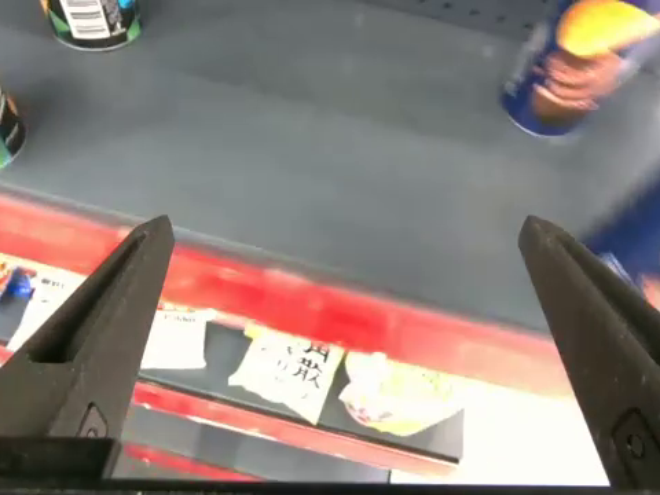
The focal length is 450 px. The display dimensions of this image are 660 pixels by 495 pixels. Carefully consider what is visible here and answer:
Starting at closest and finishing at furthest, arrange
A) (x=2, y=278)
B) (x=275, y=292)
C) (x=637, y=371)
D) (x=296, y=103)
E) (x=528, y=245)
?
(x=637, y=371)
(x=528, y=245)
(x=275, y=292)
(x=296, y=103)
(x=2, y=278)

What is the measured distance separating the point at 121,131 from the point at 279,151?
104mm

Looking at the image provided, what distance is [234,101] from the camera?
0.322m

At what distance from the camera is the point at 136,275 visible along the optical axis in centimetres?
9.9

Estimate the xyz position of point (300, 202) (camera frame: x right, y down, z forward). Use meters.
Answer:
(-0.019, -0.027, 0.282)

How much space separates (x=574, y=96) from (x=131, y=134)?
0.296 m

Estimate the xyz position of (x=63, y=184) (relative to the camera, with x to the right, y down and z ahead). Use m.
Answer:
(-0.157, -0.037, 0.258)

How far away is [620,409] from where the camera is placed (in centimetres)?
8.6

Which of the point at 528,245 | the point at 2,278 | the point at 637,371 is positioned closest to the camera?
the point at 637,371

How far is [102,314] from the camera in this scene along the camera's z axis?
0.284 ft

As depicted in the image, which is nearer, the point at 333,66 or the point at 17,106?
the point at 17,106

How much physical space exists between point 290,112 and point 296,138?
2.7 centimetres

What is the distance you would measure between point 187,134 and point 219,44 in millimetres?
102

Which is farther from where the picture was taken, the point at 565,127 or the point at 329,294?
the point at 565,127

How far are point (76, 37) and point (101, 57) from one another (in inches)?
0.76

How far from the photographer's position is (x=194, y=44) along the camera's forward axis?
0.349 meters

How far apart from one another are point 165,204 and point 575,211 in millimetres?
274

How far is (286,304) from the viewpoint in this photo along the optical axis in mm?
250

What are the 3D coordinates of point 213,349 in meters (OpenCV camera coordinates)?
(-0.168, 0.148, 0.641)

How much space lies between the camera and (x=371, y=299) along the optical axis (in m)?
0.254

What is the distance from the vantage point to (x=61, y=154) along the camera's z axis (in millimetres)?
270

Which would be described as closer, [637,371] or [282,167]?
[637,371]

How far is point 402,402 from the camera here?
552 millimetres
